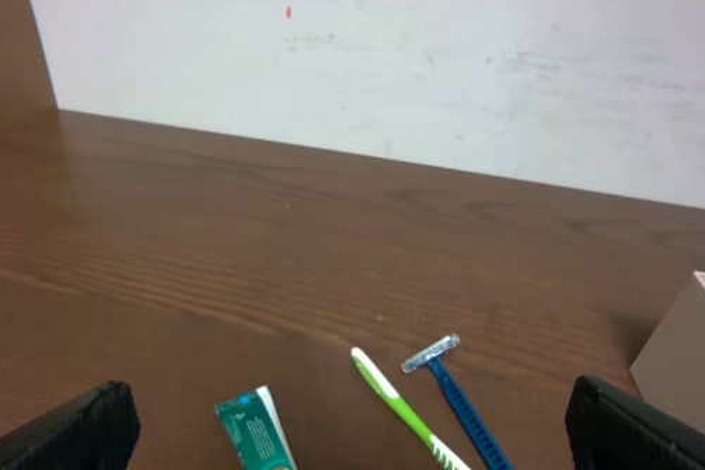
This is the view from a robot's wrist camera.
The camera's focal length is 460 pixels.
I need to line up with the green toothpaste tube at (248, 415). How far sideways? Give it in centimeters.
Left: 5.3 centimeters.

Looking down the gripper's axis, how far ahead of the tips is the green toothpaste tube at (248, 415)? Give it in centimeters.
12.1 centimeters.

